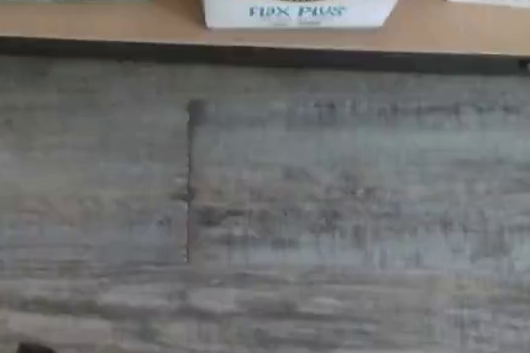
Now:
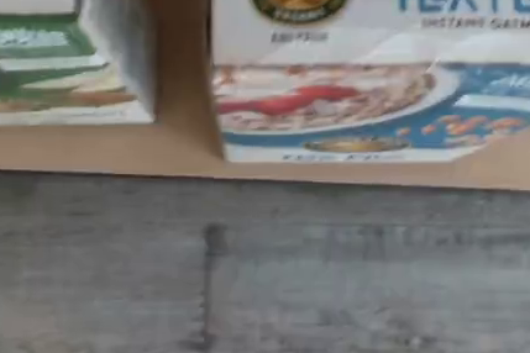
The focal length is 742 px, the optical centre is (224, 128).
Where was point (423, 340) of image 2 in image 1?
[366, 190]
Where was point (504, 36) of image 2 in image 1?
out of view
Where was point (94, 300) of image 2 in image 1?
[98, 161]
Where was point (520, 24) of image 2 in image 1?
out of view
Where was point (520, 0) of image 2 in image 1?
out of view
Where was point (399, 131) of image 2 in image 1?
out of view
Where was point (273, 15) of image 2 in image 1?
out of view
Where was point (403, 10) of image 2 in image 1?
out of view
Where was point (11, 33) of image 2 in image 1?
out of view
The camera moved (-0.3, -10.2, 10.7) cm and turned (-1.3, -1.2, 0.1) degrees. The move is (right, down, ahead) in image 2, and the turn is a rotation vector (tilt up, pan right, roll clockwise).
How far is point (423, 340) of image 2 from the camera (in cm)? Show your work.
Match in image 1: (366, 190)
Lens distortion: small
Corrected for the turn = (366, 190) rotated by (1.3, 1.2, -0.1) degrees = (382, 173)
Parallax in y = 173 - 340 = -167 px
Pixels from centre = 173 - 128 = 45 px
Depth = (focal length * move down - pixels from centre * move ahead) / parallax = (742 * (-10.2) - 45 * 10.7) / (-167) = (-7568.4 - 481.5) / (-167) = -8049.9 / (-167) = 48.2 cm
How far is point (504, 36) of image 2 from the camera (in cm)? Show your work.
Match in image 1: out of view, so can't triangulate
Depth ~ 22.0 cm
